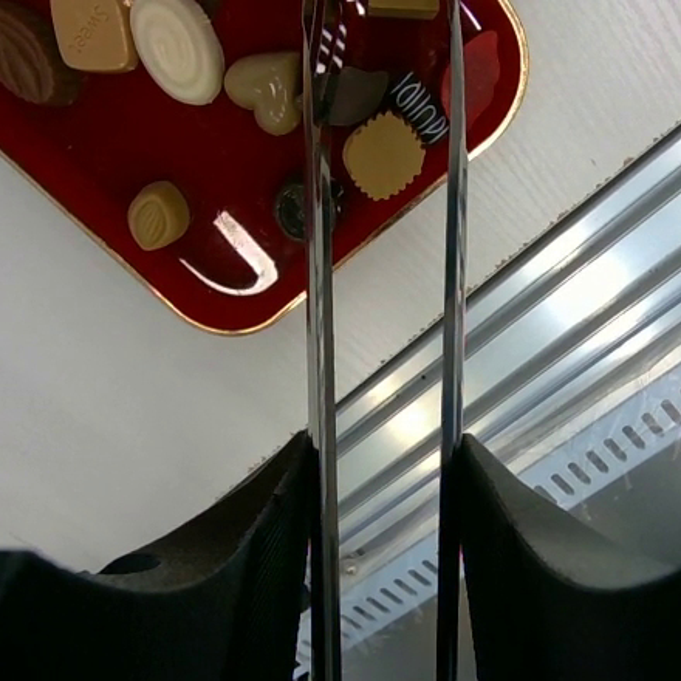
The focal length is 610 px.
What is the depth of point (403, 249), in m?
0.256
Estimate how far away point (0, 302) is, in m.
0.264
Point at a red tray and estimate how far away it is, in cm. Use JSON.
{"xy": [85, 155], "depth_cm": 23.2}
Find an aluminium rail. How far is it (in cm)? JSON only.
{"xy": [644, 296], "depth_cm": 26.8}
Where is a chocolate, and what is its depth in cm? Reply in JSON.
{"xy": [180, 47], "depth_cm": 20.5}
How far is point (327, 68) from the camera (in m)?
0.215
